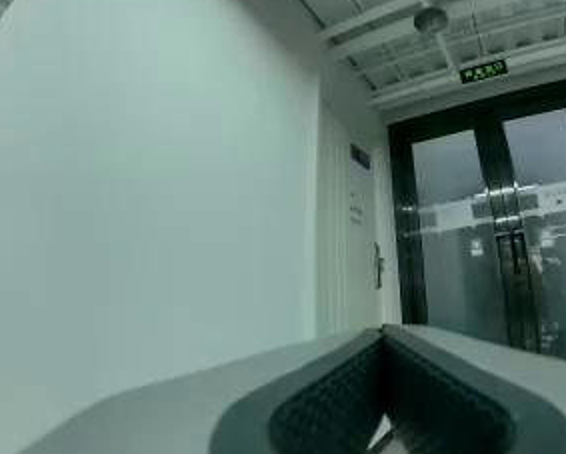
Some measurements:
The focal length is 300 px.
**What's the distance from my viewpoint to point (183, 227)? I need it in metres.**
1.019 m.

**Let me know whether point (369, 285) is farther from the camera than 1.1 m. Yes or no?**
Yes.

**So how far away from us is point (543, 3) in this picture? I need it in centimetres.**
119.4 cm.

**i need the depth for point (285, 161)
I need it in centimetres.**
146.0 cm.

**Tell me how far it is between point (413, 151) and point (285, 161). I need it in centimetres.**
186.9 cm.

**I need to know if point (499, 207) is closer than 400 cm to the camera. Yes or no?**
Yes.

